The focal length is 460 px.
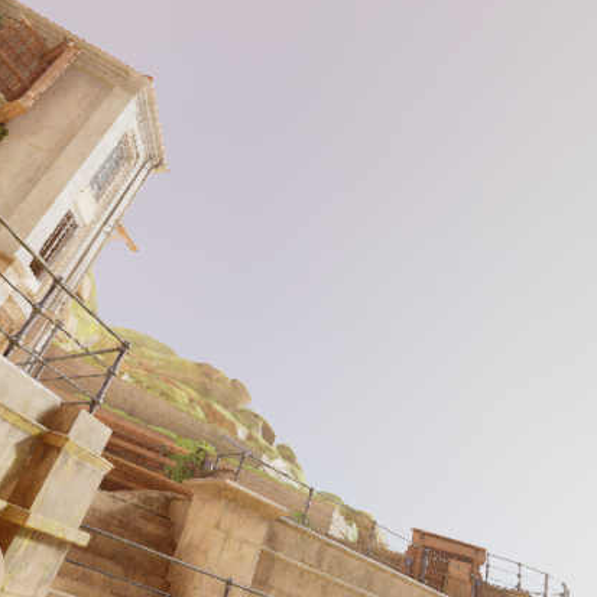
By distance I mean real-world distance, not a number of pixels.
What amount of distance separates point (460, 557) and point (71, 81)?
20586 millimetres

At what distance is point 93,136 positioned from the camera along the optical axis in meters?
15.1

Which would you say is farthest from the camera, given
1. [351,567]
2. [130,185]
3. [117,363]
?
[130,185]

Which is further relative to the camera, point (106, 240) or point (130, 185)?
point (130, 185)

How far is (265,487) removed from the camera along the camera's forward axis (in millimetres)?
17105

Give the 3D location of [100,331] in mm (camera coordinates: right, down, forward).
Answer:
(-13239, 2275, 29634)

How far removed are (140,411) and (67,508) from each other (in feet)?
47.5

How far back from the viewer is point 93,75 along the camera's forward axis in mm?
16417

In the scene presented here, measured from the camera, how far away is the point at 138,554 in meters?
7.95

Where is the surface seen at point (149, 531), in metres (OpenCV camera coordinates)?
(-3.04, 4.73, 8.75)

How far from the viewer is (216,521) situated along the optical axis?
7741 mm

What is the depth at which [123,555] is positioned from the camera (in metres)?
7.53

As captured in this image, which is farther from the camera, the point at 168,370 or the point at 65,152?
the point at 168,370

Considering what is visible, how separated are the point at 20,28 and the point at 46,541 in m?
17.9

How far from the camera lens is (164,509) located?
10136 mm

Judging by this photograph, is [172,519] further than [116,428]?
No

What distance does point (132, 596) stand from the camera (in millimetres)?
6892

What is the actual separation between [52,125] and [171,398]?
43.1ft

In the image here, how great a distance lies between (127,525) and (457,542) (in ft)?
36.9

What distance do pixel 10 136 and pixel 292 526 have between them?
13866mm

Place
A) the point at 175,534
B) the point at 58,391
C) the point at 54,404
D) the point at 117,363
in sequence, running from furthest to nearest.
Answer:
the point at 58,391 > the point at 175,534 > the point at 117,363 > the point at 54,404

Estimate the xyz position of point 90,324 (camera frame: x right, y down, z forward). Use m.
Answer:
(-12.74, 1.64, 27.14)

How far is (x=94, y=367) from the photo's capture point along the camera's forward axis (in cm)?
1711
